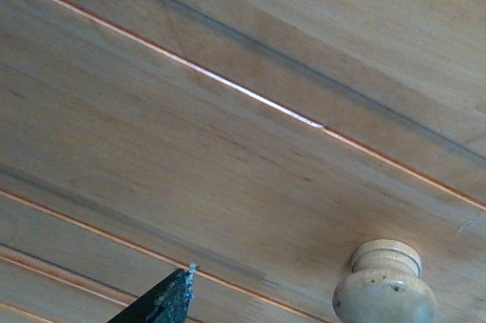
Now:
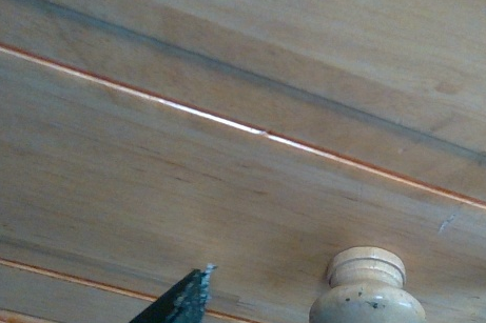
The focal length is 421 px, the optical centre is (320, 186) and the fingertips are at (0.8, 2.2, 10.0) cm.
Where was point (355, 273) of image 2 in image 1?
[378, 261]
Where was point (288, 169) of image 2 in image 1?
[336, 161]
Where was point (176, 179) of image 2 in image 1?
[236, 158]
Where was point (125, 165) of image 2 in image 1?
[194, 141]
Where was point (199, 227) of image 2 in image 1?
[245, 204]
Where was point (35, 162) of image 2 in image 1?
[115, 128]
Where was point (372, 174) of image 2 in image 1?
[408, 174]
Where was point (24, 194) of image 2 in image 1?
[97, 155]
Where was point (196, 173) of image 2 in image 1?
[255, 154]
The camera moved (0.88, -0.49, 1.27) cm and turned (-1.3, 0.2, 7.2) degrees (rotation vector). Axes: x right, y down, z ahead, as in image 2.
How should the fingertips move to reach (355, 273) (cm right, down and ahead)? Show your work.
Same point in image 1: (378, 261)
Lens distortion: small
Corrected for the turn = (378, 261) rotated by (1.3, -0.2, -7.2) degrees = (385, 243)
Shift in x = 385 - 355 = 30 px
Pixels from centre = 385 - 320 = 65 px
Depth = (focal length × move right - pixels from centre × move ahead) / shift = (421 × 0.88 - 65 × 1.27) / 30 = (370.48 - 82.55) / 30 = 287.93 / 30 = 9.6 cm
Right of the camera = (x - centre x) × depth / focal length = (355 - 320) × 9.6 / 421 = 0.8 cm
Down from the camera = (y - centre y) × depth / focal length = (273 - 186) × 9.6 / 421 = 2.0 cm
From the fingertips = (right, down, depth) - fingertips = (0.8, 2.0, 9.6) - (0.8, 2.2, 10.0) = (0.0, -0.2, -0.4) cm
Is that point where the fingertips would close? yes
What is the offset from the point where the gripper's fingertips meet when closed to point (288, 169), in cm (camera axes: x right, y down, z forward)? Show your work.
Same point in image 1: (336, 161)
Lens distortion: small
Corrected for the turn = (336, 161) rotated by (1.3, -0.2, -7.2) degrees = (331, 150)
Shift in x = 331 - 288 = 43 px
Pixels from centre = 331 - 320 = 11 px
Depth = (focal length × move right - pixels from centre × move ahead) / shift = (421 × 0.88 - 11 × 1.27) / 43 = (370.48 - 13.97) / 43 = 356.51 / 43 = 8.3 cm
Right of the camera = (x - centre x) × depth / focal length = (288 - 320) × 8.3 / 421 = -0.6 cm
Down from the camera = (y - centre y) × depth / focal length = (169 - 186) × 8.3 / 421 = -0.3 cm
From the fingertips = (right, down, depth) - fingertips = (-0.6, -0.3, 8.3) - (0.8, 2.2, 10.0) = (-1.4, -2.5, -1.7) cm
Is that point where the fingertips would close? no
